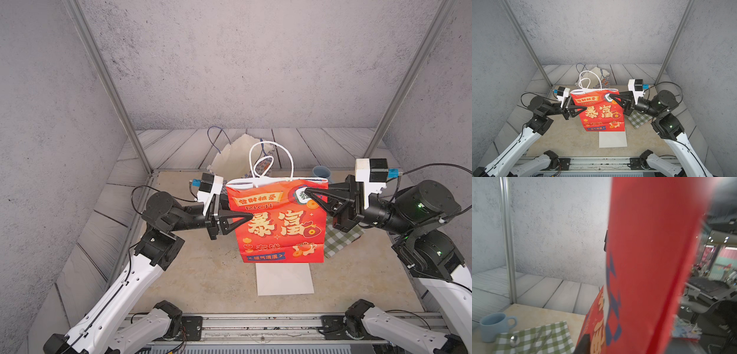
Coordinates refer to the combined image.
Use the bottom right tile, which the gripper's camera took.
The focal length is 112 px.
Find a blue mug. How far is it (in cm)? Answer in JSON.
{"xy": [491, 326], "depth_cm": 48.9}
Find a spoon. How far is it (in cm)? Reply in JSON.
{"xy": [514, 341], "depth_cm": 50.7}
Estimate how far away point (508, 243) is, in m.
0.66
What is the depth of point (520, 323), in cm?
62.5
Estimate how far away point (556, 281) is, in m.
0.77
